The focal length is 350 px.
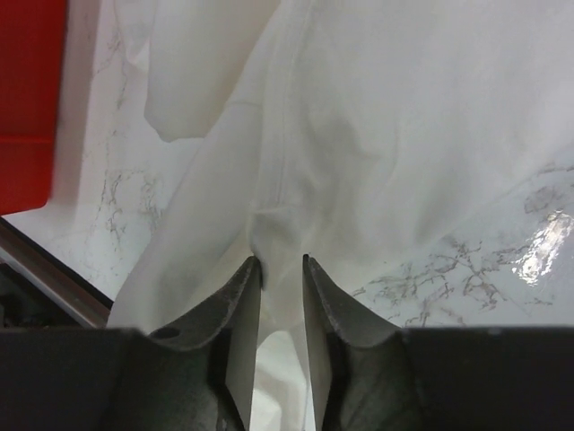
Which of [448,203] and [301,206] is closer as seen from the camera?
[448,203]

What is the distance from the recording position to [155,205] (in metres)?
0.224

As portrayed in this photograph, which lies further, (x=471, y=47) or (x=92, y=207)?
(x=92, y=207)

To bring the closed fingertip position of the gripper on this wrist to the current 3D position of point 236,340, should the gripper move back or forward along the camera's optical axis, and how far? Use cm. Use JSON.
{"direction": "back", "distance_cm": 7.1}

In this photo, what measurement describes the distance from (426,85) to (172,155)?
144mm

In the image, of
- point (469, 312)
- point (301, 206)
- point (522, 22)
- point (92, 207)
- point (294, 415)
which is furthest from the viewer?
point (92, 207)

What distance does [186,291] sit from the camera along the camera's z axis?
0.177 m

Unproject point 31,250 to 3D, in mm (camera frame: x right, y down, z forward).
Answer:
(-223, 30, 305)

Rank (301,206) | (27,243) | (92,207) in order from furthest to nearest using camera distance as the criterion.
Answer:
(27,243) → (92,207) → (301,206)

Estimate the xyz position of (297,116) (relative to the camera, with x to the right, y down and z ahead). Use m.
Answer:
(0.006, -0.047, 0.165)

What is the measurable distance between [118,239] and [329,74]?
0.182 meters

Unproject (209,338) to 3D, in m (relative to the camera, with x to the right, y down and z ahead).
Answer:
(-0.014, 0.023, 0.066)

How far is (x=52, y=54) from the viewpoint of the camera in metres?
0.231

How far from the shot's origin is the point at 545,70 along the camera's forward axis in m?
0.123

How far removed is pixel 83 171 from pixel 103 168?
0.023 meters

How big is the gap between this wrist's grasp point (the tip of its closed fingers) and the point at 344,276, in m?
0.037

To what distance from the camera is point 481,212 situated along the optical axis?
0.139 meters

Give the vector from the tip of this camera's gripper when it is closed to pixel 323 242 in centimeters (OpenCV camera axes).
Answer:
(2.0, -0.8, 2.2)

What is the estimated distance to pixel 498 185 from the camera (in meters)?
0.135

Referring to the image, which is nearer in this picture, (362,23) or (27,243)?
(362,23)

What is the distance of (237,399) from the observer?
80 millimetres

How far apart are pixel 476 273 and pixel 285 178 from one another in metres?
0.094

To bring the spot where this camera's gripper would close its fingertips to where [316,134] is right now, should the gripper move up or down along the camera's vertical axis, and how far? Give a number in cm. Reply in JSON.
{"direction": "up", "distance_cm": 5.9}

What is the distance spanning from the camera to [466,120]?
5.39 inches

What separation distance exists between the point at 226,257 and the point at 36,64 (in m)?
0.180

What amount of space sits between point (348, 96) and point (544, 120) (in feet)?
0.247

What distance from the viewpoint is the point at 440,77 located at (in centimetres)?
13.9
